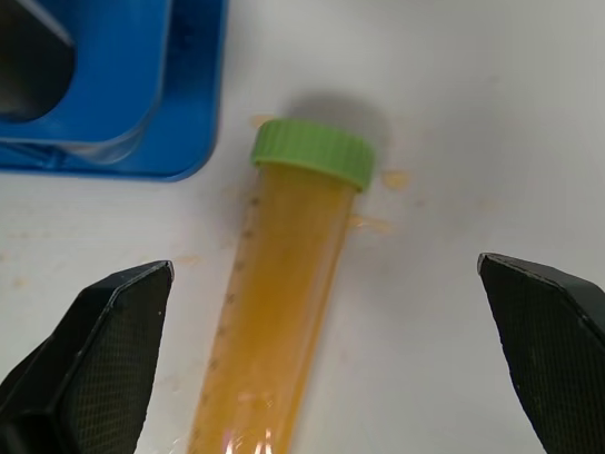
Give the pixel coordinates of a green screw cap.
(313,154)
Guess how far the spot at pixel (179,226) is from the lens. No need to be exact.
15cm.
